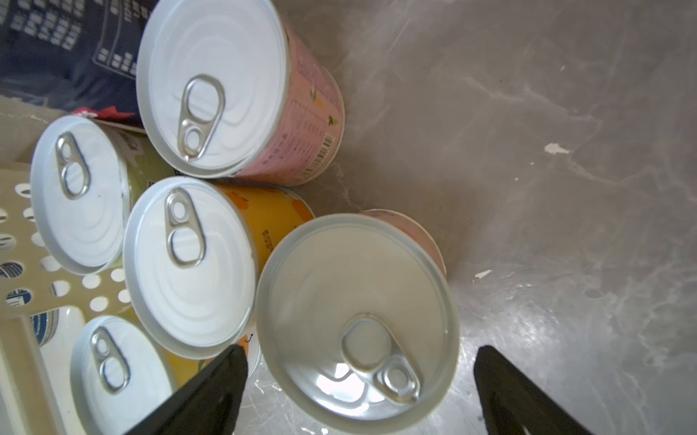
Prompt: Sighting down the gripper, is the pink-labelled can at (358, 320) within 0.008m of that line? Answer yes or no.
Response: No.

